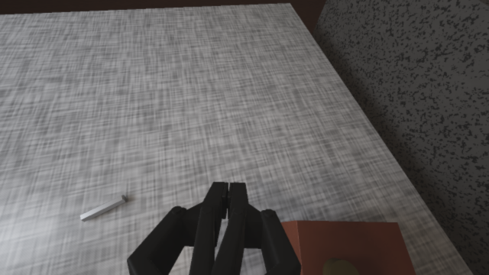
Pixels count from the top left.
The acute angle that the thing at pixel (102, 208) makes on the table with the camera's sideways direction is 30 deg.
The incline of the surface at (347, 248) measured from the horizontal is 0 deg.
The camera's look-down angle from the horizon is 62 deg.
